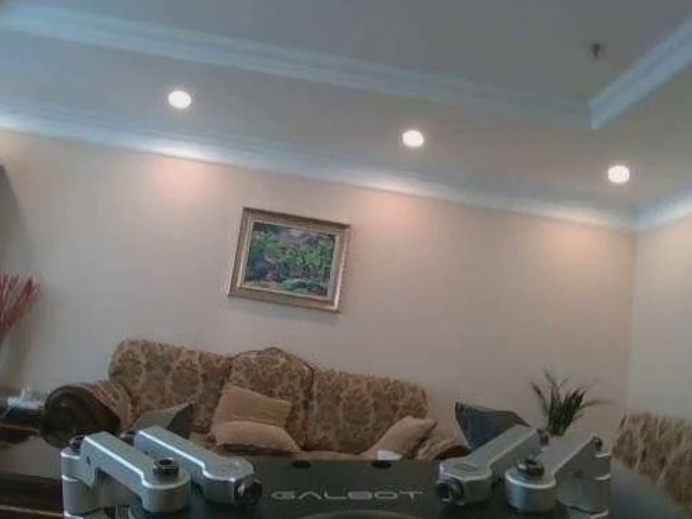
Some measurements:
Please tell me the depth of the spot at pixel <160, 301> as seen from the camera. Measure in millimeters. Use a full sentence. The spot at pixel <160, 301> is at a depth of 3713mm.
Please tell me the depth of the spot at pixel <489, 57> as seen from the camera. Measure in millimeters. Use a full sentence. The spot at pixel <489, 57> is at a depth of 2963mm.
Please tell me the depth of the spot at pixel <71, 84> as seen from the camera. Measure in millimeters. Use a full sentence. The spot at pixel <71, 84> is at a depth of 3472mm.
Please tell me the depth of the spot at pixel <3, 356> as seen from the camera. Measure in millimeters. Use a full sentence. The spot at pixel <3, 356> is at a depth of 3457mm.
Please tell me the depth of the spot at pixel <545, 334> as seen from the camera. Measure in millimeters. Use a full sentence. The spot at pixel <545, 334> is at a depth of 4095mm.
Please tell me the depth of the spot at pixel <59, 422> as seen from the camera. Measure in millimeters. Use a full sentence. The spot at pixel <59, 422> is at a depth of 2629mm.
